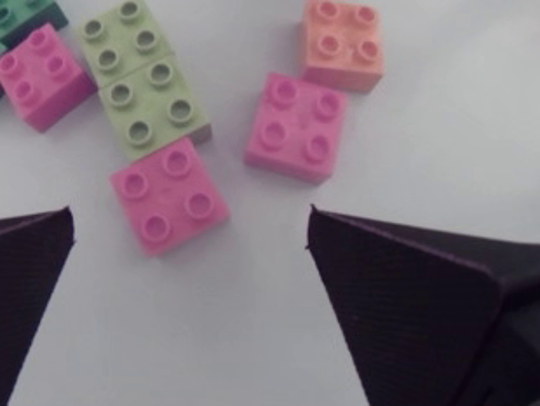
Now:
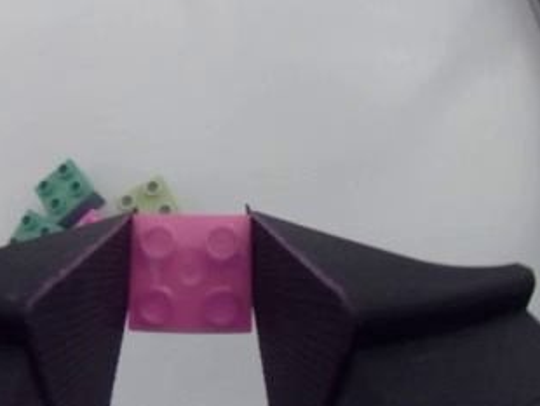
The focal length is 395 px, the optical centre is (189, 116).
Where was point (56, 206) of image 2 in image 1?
[3, 17]
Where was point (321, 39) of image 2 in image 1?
out of view
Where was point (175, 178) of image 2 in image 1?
[160, 3]
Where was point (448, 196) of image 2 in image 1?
[488, 105]
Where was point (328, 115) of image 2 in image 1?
out of view
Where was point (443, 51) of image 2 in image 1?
out of view
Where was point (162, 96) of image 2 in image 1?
out of view
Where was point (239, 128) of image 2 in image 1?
out of view
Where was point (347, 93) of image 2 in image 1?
out of view
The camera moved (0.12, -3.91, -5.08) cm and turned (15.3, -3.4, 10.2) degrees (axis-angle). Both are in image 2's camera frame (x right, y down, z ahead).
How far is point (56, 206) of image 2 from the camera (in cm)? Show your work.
Same point in image 1: (3, 17)
Lens distortion: too large to triangulate
Depth by eye ≈ 22.1 cm
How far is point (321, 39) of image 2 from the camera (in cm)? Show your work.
Same point in image 1: out of view, so can't triangulate
Depth by eye ≈ 27.4 cm
